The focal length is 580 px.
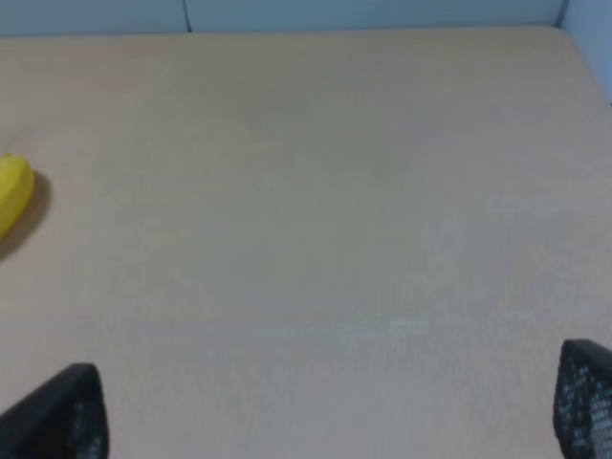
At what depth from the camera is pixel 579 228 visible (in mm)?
471

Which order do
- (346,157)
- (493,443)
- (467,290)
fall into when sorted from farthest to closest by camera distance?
(346,157), (467,290), (493,443)

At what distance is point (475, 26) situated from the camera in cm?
68.5

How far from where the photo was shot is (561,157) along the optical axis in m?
0.527

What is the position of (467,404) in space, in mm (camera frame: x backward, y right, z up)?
(-371, 100, -110)

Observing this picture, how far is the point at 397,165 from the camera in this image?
0.520 m

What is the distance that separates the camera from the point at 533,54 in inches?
25.12

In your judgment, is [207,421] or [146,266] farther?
[146,266]

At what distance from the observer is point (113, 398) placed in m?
0.374

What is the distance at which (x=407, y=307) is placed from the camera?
420 mm

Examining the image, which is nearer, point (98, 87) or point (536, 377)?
point (536, 377)

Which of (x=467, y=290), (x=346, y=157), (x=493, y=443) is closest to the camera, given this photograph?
(x=493, y=443)

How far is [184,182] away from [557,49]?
0.436m

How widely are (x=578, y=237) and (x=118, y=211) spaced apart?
37.0 cm

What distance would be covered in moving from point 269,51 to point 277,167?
19.1 centimetres

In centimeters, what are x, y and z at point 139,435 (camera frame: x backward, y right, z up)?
(-35.8, -10.3, -12.5)

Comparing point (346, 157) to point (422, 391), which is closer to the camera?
point (422, 391)

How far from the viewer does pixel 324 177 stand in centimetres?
51.0

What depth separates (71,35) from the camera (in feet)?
2.173

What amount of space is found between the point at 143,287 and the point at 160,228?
0.059 metres

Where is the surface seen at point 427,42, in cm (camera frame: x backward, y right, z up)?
(-65.5, 13.4, 21.0)

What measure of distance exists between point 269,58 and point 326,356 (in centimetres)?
36.6

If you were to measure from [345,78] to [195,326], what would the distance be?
1.062ft
